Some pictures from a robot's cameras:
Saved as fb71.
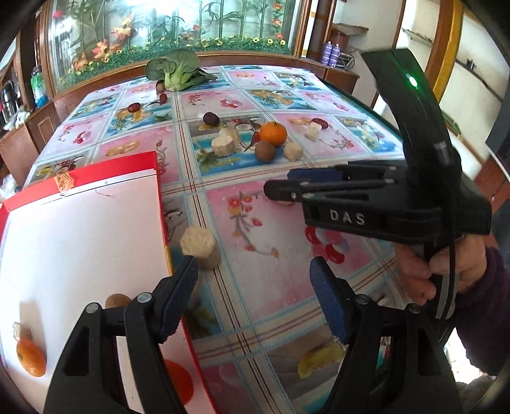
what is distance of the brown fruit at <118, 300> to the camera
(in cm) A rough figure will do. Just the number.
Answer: 10
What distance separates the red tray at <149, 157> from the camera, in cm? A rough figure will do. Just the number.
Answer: 18
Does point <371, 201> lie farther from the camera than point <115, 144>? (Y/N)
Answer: N
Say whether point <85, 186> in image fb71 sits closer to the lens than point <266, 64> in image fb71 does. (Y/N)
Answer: Y
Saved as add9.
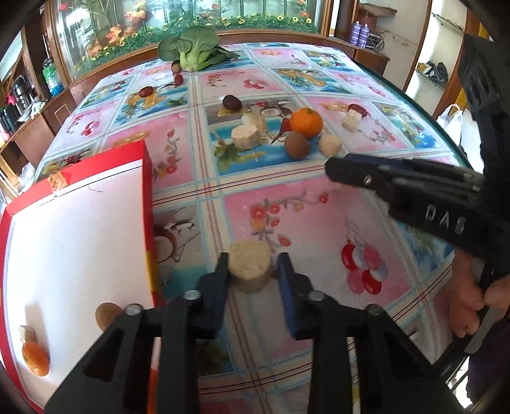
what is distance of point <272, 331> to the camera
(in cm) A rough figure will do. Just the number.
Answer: 10
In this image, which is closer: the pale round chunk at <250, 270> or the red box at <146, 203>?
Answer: pale round chunk
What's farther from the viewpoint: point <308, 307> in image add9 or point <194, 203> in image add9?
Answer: point <194, 203> in image add9
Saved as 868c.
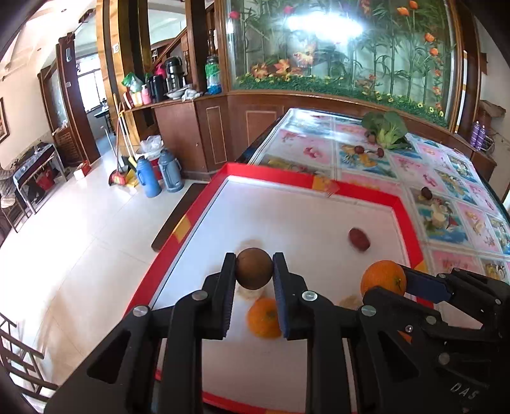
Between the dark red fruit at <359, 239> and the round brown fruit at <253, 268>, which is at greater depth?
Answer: dark red fruit
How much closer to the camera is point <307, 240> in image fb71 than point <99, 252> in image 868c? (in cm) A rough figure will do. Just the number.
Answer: 94
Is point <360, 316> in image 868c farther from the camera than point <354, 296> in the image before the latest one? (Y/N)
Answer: N
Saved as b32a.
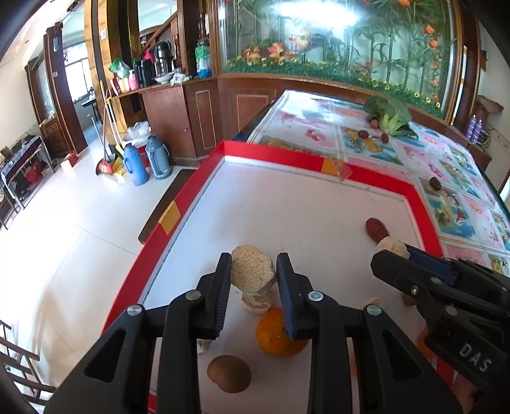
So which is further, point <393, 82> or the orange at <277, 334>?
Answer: point <393, 82>
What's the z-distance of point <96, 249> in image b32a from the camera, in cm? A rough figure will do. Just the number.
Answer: 100
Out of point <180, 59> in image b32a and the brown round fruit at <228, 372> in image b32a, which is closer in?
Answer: brown round fruit at <228, 372> in image b32a
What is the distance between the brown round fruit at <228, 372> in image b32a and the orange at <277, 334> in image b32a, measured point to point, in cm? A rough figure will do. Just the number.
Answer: 4
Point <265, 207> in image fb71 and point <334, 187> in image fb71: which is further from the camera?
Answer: point <265, 207> in image fb71
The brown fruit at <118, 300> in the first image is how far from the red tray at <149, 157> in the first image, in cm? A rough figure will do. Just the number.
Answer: 14
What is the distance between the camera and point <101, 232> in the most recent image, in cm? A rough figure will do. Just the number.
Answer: 110
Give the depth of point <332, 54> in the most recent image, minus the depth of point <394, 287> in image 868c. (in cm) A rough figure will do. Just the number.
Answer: 81
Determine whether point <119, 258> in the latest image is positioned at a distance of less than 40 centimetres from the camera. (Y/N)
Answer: N
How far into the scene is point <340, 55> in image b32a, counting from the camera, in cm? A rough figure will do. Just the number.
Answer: 89
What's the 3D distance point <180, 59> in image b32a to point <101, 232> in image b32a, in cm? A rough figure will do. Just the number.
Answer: 141
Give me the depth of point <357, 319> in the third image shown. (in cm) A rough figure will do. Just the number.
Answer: 6
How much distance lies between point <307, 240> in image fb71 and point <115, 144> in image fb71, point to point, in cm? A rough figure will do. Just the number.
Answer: 29
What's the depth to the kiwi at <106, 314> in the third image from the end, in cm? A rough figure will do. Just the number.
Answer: 8
